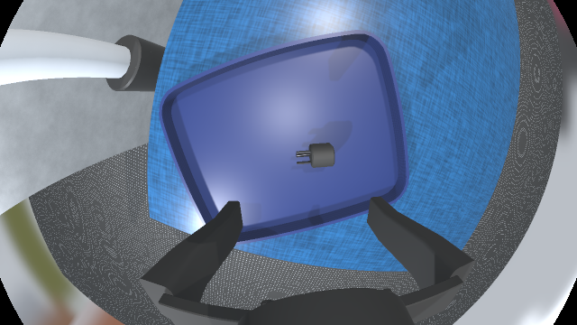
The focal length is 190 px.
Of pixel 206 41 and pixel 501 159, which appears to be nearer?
pixel 206 41

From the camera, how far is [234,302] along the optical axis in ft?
4.118

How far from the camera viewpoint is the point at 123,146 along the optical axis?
469 millimetres

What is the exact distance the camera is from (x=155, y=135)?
0.238 metres

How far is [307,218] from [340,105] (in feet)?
0.532

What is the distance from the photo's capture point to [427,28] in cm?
19.0

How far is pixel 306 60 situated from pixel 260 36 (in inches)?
2.61

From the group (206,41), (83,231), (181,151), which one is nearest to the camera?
(206,41)

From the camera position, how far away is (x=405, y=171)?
0.757 ft

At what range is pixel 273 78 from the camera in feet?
0.713

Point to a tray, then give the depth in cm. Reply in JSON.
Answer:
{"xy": [279, 115], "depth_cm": 23.0}

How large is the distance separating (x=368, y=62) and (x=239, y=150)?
202 mm

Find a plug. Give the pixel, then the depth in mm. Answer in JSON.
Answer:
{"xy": [318, 155], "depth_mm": 209}

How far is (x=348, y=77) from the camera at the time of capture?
0.216 meters

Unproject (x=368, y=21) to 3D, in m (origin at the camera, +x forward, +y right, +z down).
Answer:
(0.195, 0.107, -0.189)

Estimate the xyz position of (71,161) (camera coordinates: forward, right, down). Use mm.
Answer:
(259, -537, -3)

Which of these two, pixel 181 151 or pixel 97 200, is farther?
pixel 97 200

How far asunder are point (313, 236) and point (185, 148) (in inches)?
9.11

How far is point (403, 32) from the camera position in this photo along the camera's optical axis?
19.7cm
